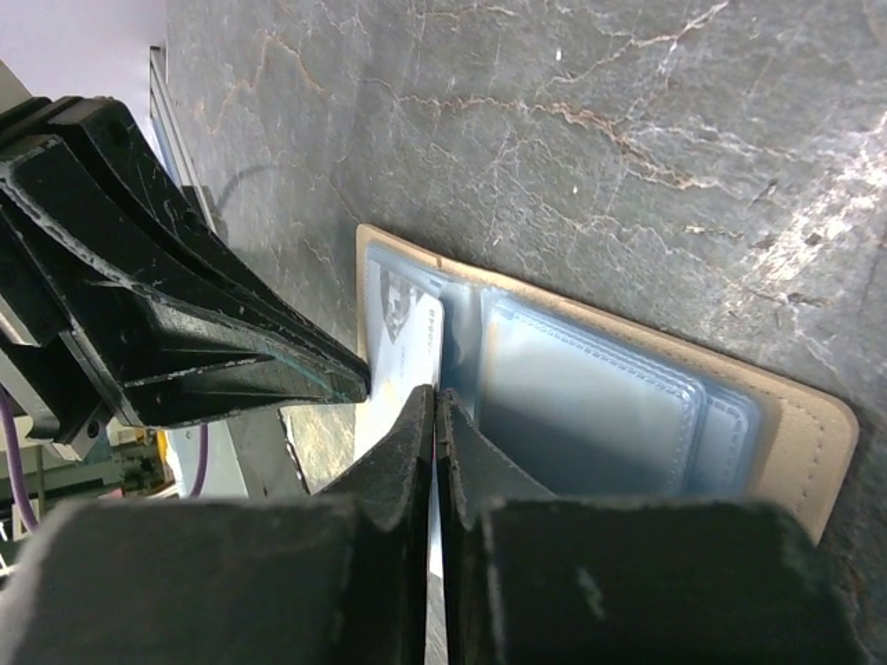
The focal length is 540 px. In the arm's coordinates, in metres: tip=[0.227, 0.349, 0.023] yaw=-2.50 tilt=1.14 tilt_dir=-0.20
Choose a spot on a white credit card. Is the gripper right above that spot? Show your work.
White credit card: pixel (402, 322)
Spot straight below the gripper: (471, 391)
Error right in the image ≈ -0.021 m
Error up in the image ≈ 0.020 m
Image right, in the arm's axes = (cos(yaw), sin(yaw)) = (cos(-2.50), sin(-2.50)) = (-0.801, -0.598)
Image up, in the arm's axes = (-sin(yaw), cos(yaw)) = (0.598, -0.801)
Move = error right × image right + error up × image up = -0.021 × (-0.801, -0.598) + 0.020 × (0.598, -0.801) = (0.029, -0.003) m
Goal = tip + move = (0.227, 0.349) + (0.029, -0.003) = (0.256, 0.346) m
Distance to move = √(0.029² + (-0.003)²) = 0.029 m
Lined up (within 0.02 m)? 0.029 ≥ 0.02, so no
